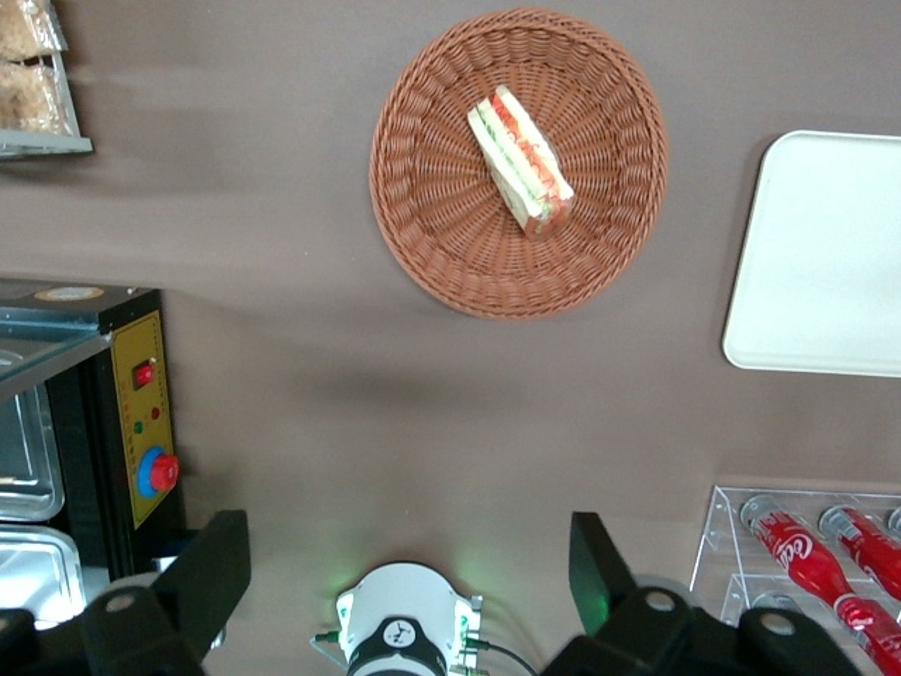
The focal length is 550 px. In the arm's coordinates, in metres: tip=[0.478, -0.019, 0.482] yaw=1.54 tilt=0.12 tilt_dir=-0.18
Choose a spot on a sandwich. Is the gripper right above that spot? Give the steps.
Sandwich: at (523, 158)
Going straight down, the gripper lands at: (448, 276)
Gap right in the image ≈ 0.070 m
Gap up in the image ≈ 0.117 m
Image right, in the arm's axes = (cos(yaw), sin(yaw)) = (cos(1.54), sin(1.54)) = (0.031, 1.000)
Image up, in the arm's axes = (-sin(yaw), cos(yaw)) = (-1.000, 0.031)
Move = gap right * image right + gap up * image up = 0.070 * (0.031, 1.000) + 0.117 * (-1.000, 0.031) = (-0.115, 0.074) m
New position = tip + move = (0.478, -0.019) + (-0.115, 0.074) = (0.363, 0.055) m
Length of the move = sqrt((-0.115)^2 + 0.074^2) = 0.137 m
Lined up (within 0.02 m)? 0.137 >= 0.02, so no
